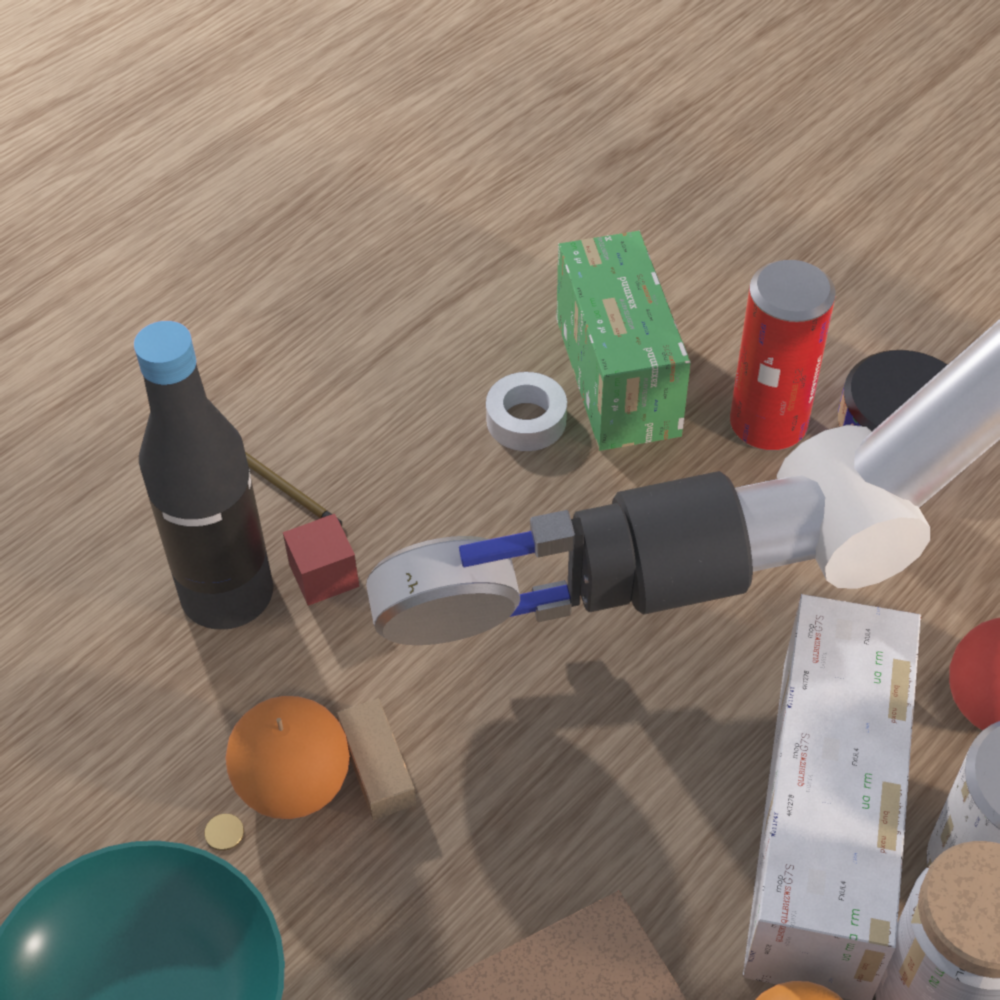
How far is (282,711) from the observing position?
0.914 meters

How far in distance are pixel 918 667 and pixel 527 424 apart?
0.299 m

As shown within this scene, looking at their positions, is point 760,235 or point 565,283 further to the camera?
point 760,235

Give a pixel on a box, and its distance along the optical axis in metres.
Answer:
[836, 800], 0.860 metres

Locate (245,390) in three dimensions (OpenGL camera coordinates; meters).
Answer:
(-0.178, 0.077, -1.144)

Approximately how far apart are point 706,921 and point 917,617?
0.209m

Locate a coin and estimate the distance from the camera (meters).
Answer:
(224, 832), 0.935 meters

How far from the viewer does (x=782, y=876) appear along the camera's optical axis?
2.738 feet

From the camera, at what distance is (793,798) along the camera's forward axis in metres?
0.861

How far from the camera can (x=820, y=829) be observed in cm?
85.0

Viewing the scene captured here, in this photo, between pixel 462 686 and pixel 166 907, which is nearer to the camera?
pixel 166 907

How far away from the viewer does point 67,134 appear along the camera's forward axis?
131.4cm

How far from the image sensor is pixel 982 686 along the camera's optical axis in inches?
36.63

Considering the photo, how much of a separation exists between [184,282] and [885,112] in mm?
576

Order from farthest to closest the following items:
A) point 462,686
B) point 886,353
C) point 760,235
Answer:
1. point 760,235
2. point 886,353
3. point 462,686

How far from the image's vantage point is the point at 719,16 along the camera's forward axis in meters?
1.398

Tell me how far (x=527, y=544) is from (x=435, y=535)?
0.598 feet

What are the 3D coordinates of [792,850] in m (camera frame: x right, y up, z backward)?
(0.151, -0.181, -0.843)

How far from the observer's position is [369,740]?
3.112ft
